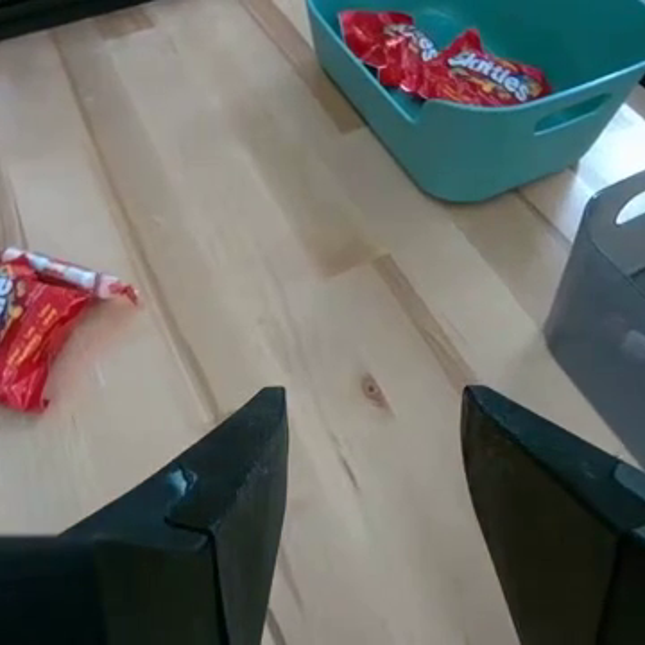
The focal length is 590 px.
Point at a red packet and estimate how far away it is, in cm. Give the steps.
Location: (473, 77)
Endpoints: (432, 62), (544, 76)
Apparent span = √((544 - 432)² + (76 - 62)²) = 113 px
True span ≈ 7.2 cm
Distance = focal length · true span / apparent span = 590 · 7.2 / 113 = 37.6 cm
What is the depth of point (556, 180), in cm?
34.9
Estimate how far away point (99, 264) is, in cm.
31.4
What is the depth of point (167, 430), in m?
0.264
